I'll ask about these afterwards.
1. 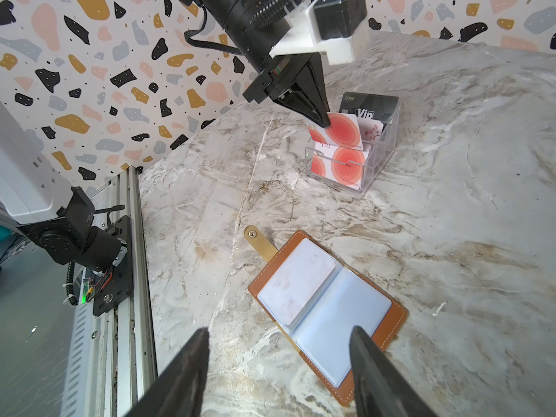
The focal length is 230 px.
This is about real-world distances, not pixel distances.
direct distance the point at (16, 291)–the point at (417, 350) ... 772 millimeters
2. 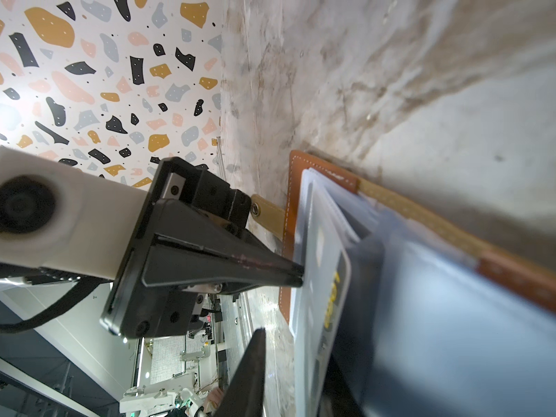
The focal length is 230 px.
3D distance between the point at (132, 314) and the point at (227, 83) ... 386 millimeters
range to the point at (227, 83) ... 411 millimeters
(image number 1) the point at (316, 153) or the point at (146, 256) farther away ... The point at (146, 256)
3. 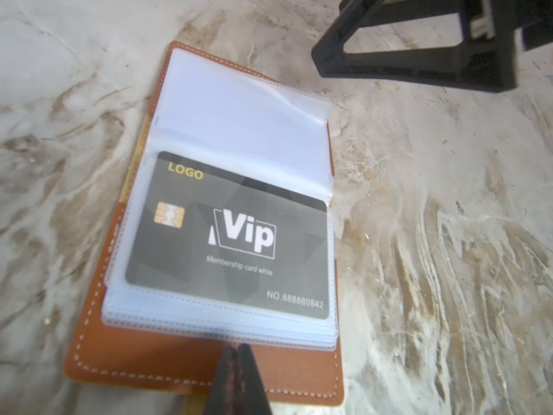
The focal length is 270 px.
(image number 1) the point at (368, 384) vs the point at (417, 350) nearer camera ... The point at (368, 384)
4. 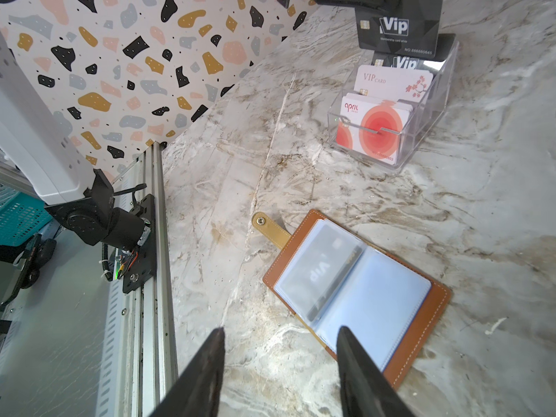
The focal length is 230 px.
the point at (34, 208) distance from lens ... 697 millimeters
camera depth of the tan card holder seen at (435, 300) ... 192 millimeters
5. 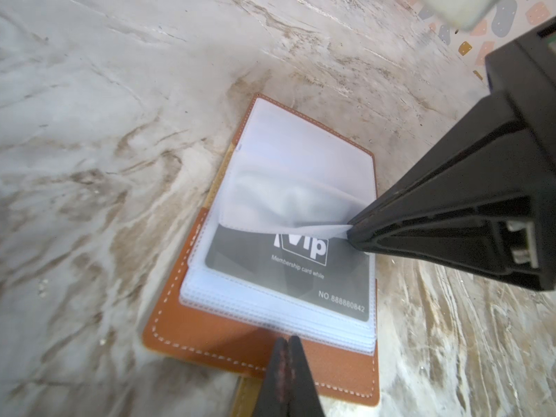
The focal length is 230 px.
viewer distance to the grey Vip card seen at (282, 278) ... 110 millimeters
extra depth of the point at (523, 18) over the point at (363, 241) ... 299 millimeters
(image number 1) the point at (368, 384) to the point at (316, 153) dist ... 312 millimeters
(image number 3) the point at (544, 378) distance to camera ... 182 millimeters
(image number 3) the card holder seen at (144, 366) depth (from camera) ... 84 millimeters
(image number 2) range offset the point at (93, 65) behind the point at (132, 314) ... 369 millimeters
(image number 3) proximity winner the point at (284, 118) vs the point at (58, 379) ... The point at (58, 379)
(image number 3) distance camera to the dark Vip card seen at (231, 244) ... 110 millimeters
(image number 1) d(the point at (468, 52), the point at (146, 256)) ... 672 millimeters
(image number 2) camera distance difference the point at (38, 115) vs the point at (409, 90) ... 466 millimeters
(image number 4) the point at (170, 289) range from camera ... 361 millimeters
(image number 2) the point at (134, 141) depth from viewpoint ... 608 millimeters
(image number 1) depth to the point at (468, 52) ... 410 millimeters
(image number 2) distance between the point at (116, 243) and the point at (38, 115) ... 620 millimeters
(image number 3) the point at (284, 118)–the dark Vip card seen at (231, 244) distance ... 84 millimeters
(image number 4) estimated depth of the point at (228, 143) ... 471 millimeters
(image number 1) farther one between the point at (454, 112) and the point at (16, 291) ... The point at (16, 291)
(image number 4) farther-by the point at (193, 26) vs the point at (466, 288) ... 353 millimeters
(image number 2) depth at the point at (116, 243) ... 135 millimeters
